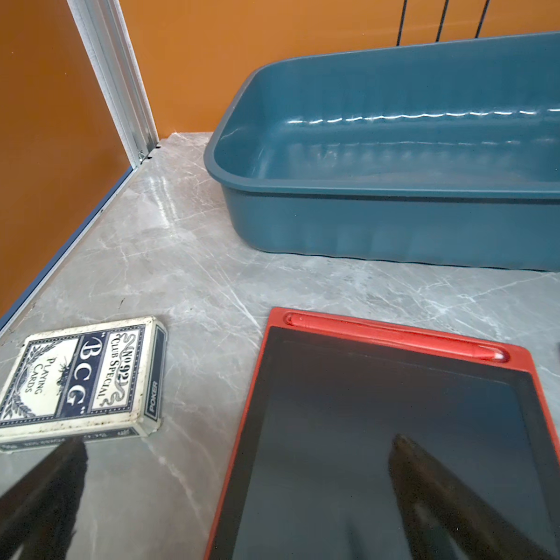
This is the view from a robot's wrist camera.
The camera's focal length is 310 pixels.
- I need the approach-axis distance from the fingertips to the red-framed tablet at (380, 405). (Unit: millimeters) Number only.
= 56
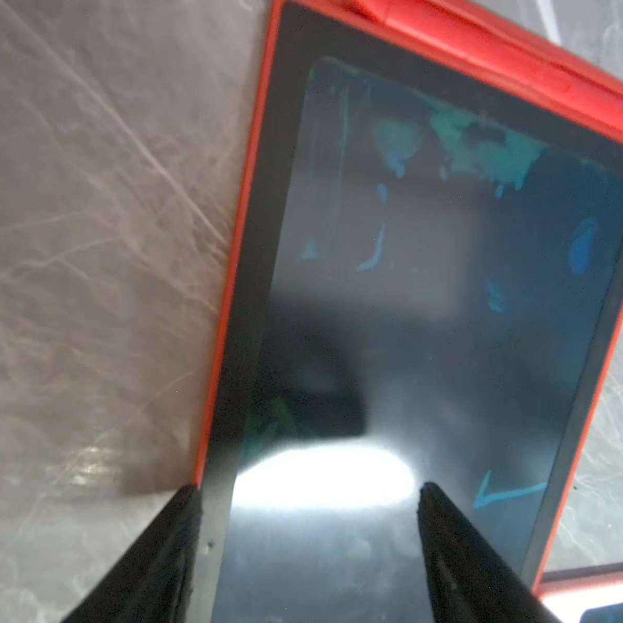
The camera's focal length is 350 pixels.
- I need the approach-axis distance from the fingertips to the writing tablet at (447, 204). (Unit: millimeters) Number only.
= 45
